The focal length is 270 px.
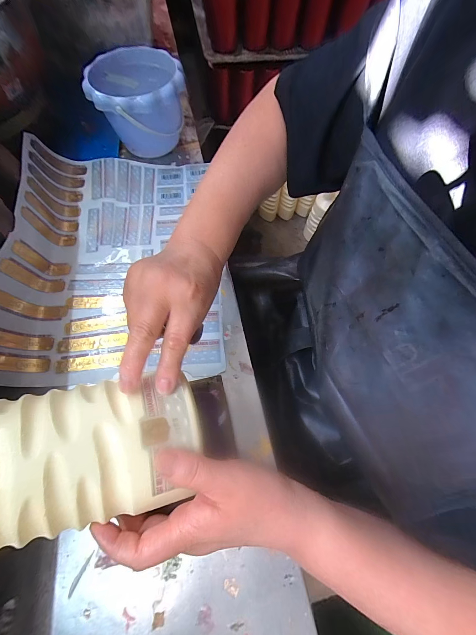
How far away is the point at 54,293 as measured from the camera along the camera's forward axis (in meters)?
0.394

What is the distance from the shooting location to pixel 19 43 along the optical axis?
1.320ft

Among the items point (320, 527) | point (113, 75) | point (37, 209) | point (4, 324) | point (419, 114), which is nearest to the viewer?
point (419, 114)

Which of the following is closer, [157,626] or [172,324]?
[172,324]

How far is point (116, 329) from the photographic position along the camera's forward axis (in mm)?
374

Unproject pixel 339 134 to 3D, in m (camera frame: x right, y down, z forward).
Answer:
(0.094, -0.169, 0.251)

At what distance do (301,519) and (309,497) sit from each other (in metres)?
0.018

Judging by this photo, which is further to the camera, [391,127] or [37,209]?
[37,209]

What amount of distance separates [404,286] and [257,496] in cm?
17.8

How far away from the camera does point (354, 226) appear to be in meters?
0.206

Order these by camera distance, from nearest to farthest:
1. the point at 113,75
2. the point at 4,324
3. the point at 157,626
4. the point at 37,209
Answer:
the point at 157,626
the point at 4,324
the point at 37,209
the point at 113,75

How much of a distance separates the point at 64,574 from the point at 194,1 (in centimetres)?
164.8

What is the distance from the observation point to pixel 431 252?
168 millimetres

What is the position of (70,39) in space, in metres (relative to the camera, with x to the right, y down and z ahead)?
(-0.322, -0.537, 0.524)

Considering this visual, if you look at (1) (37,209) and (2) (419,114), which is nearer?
(2) (419,114)

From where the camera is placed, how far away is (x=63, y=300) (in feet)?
1.276

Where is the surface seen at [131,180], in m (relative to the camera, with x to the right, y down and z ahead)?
(-0.188, -0.241, 0.478)

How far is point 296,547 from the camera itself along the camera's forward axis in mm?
199

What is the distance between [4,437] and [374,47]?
0.375 m

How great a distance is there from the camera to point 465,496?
16.6 centimetres

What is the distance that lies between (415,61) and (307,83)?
0.396 feet

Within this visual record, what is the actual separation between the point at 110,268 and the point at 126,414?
0.280m

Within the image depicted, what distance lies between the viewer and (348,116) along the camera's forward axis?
0.236 meters
